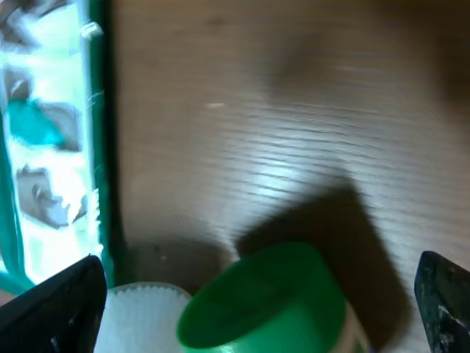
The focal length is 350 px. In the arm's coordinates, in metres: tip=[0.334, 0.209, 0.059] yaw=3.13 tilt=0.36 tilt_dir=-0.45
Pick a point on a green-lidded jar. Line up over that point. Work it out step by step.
Green-lidded jar: at (273, 308)
Spot straight below the gripper: (305, 195)
Offset right in the image ~ -0.002 m
Offset up in the image ~ -0.027 m
Image right, in the arm's axes = (cos(yaw), sin(yaw)) = (cos(3.13), sin(3.13)) = (-1.000, 0.012)
Image up, in the arm's axes = (-sin(yaw), cos(yaw)) = (-0.012, -1.000)
Move = offset right * image right + offset up * image up = -0.002 * (-1.000, 0.012) + (-0.027) * (-0.012, -1.000) = (0.002, 0.027) m
Target = tip + move = (0.334, 0.209) + (0.002, 0.027) = (0.336, 0.236) m
Length of the move = sqrt(0.002**2 + 0.027**2) = 0.027 m
Lined up before the move (within 0.02 m)? 0.027 >= 0.02, so no
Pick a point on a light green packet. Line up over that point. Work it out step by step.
Light green packet: at (17, 109)
Spot straight below the gripper: (305, 195)
Offset right in the image ~ -0.144 m
Offset up in the image ~ 0.035 m
Image right, in the arm's axes = (cos(yaw), sin(yaw)) = (cos(3.13), sin(3.13)) = (-1.000, 0.012)
Image up, in the arm's axes = (-sin(yaw), cos(yaw)) = (-0.012, -1.000)
Move = offset right * image right + offset up * image up = -0.144 * (-1.000, 0.012) + 0.035 * (-0.012, -1.000) = (0.144, -0.037) m
Target = tip + move = (0.334, 0.209) + (0.144, -0.037) = (0.478, 0.172) m
Length of the move = sqrt(0.144**2 + (-0.037)**2) = 0.149 m
Lined up before the move (within 0.02 m)? 0.149 >= 0.02, so no
